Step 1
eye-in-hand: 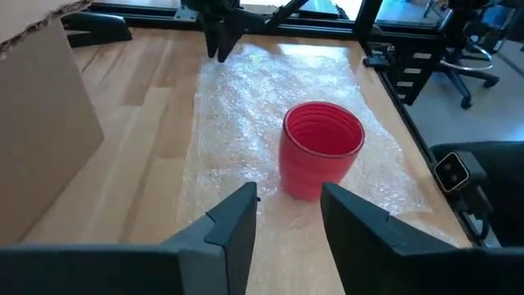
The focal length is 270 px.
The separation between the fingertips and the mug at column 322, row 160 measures 16 cm.
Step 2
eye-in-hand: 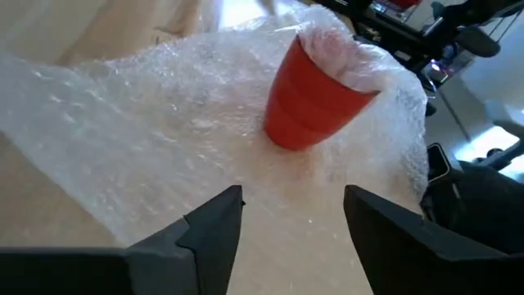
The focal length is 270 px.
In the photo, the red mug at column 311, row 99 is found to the right of the gripper.
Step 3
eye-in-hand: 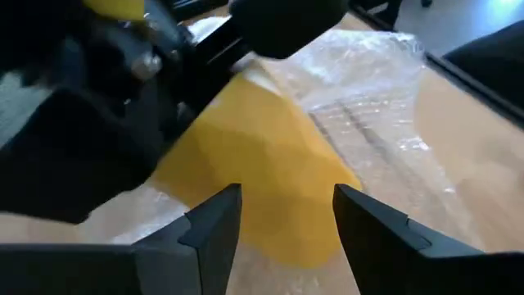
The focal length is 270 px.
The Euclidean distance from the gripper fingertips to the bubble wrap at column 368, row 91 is 20 cm.
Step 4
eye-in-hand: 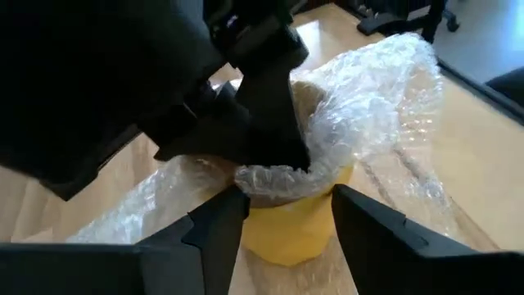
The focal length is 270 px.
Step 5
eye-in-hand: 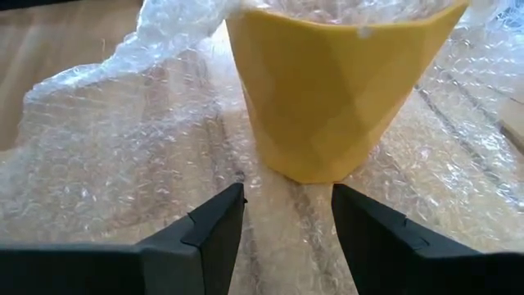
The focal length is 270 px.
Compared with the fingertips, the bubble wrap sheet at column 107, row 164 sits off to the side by 11 cm to the left.
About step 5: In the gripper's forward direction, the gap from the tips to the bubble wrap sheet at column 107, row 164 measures 6 cm.
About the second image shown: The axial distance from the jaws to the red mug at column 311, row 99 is 12 cm.
